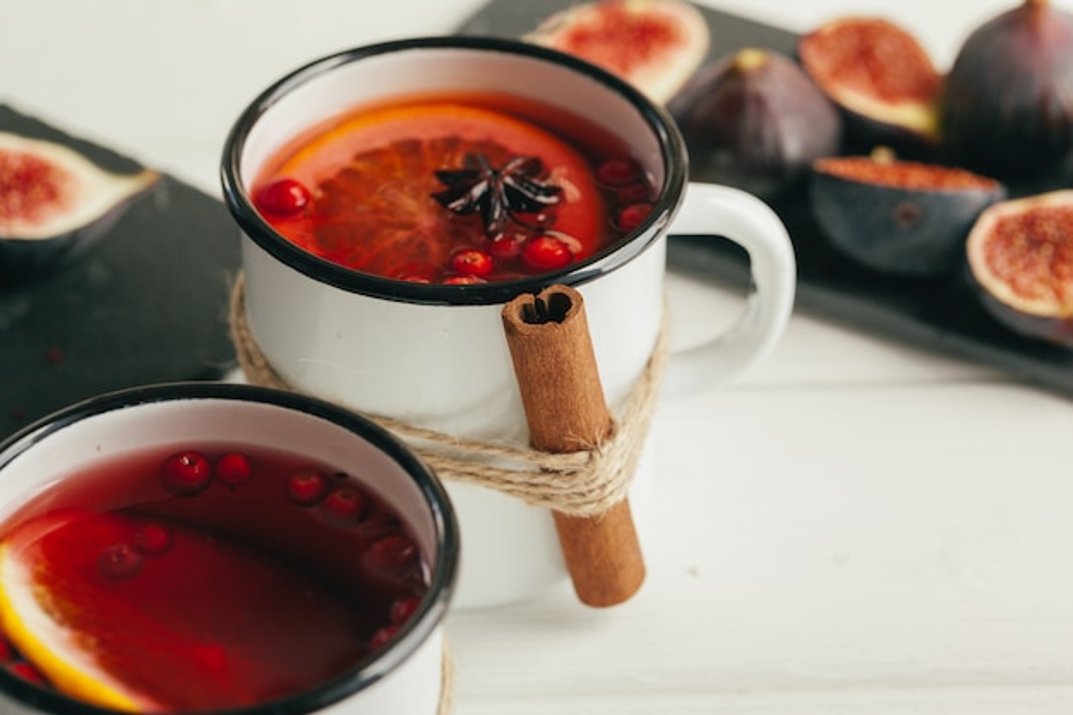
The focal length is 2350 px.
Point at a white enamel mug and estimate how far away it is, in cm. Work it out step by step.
Position in the image: (463, 326)
Edges: (227, 187), (746, 367)
Span in the image = √((746 − 227)² + (367 − 187)²) = 549 px
Physical span ≈ 10.3 cm
Distance from the camera = focal length × physical span ÷ span in the image = 2350 × 10.3 ÷ 549 = 44.1 cm
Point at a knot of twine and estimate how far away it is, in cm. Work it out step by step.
Position in the image: (504, 460)
Edges: (244, 371), (635, 470)
Span in the image = √((635 − 244)² + (470 − 371)²) = 403 px
Physical span ≈ 7.5 cm
Distance from the camera = focal length × physical span ÷ span in the image = 2350 × 7.5 ÷ 403 = 43.7 cm
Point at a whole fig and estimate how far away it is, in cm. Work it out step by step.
Position in the image: (755, 122)
Edges: (669, 108), (840, 134)
Span in the image = √((840 − 669)² + (134 − 108)²) = 173 px
Physical span ≈ 4.3 cm
Distance from the camera = focal length × physical span ÷ span in the image = 2350 × 4.3 ÷ 173 = 58.4 cm
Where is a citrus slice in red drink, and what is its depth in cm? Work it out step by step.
Position in the image: (405, 184)
Edges: (254, 191), (604, 191)
Span in the image = 604 − 254 = 350 px
Physical span ≈ 6.8 cm
Distance from the camera = focal length × physical span ÷ span in the image = 2350 × 6.8 ÷ 350 = 45.7 cm
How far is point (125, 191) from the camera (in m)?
0.556
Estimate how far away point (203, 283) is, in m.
0.541
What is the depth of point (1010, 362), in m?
0.539
